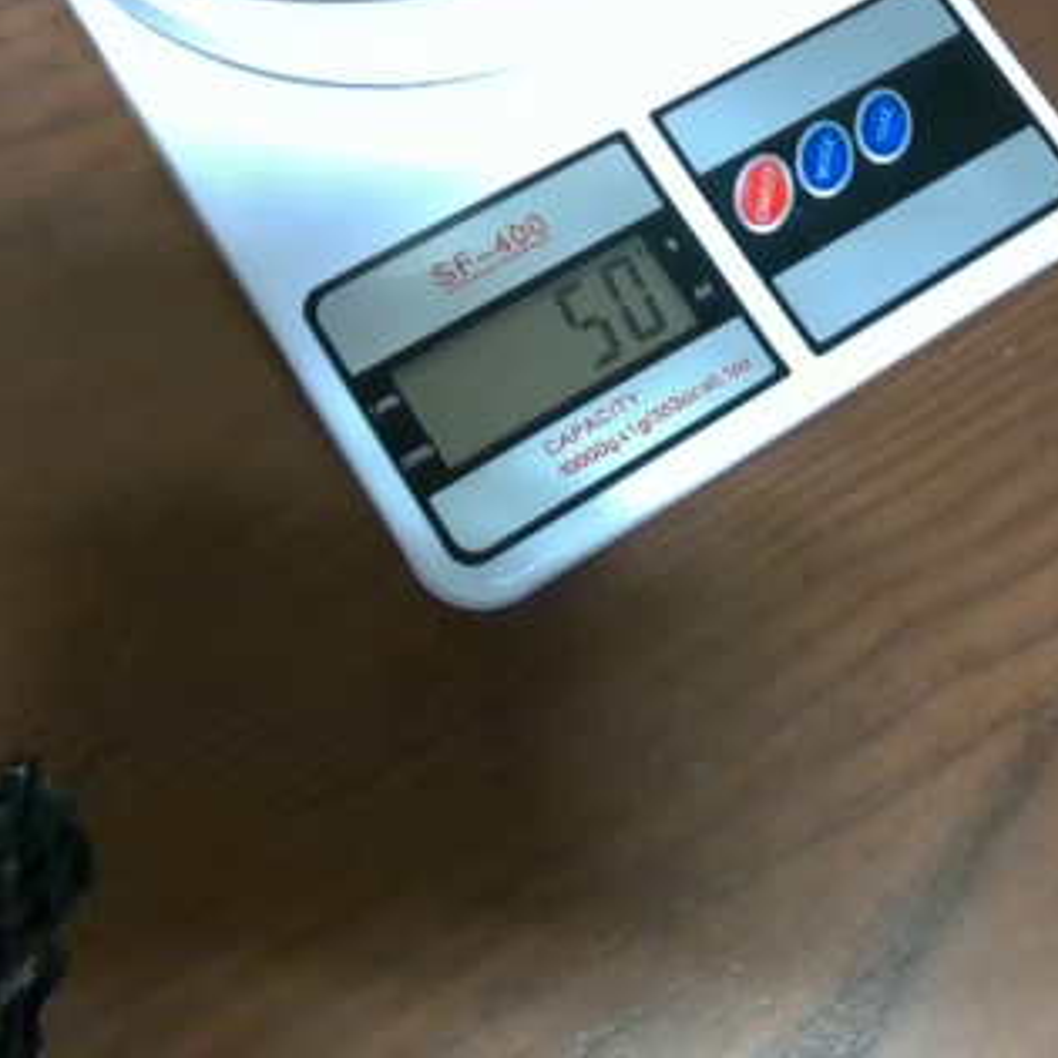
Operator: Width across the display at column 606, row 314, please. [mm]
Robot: About 19 mm.
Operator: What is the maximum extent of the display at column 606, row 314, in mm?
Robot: Roughly 51 mm at its longest.
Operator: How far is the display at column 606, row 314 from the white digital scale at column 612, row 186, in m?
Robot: Roughly 0.025 m.
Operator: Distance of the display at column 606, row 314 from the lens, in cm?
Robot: Somewhere near 19.1 cm.
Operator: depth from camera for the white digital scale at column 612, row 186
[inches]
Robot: Roughly 7.8 in from the viewpoint.
